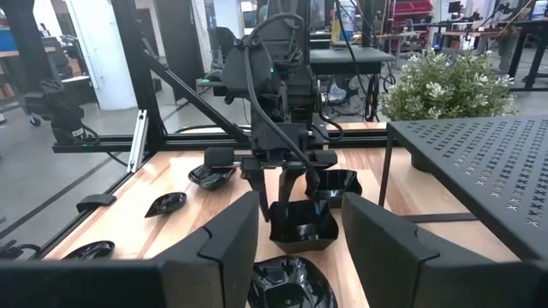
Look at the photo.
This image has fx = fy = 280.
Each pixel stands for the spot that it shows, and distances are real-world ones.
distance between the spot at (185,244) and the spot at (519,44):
4506 mm
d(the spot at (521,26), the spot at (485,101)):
4022 mm
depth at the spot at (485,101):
422 mm
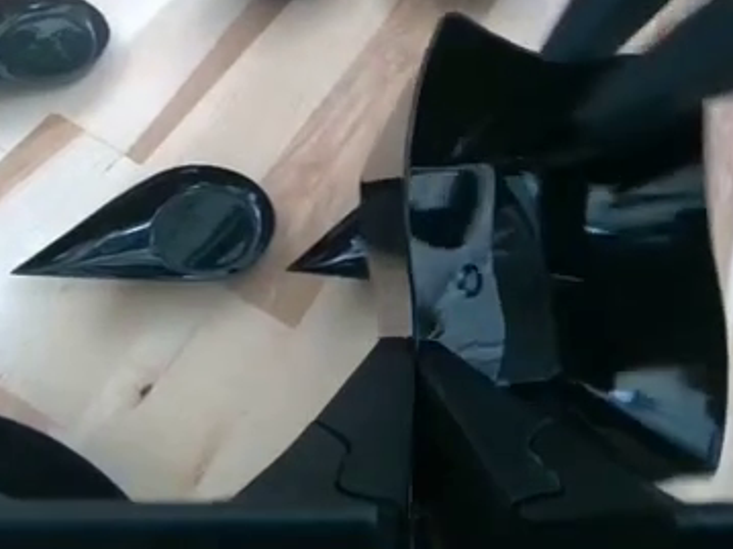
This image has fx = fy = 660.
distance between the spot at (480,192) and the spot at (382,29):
233 mm
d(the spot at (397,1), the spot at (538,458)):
329 mm
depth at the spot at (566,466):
66 mm
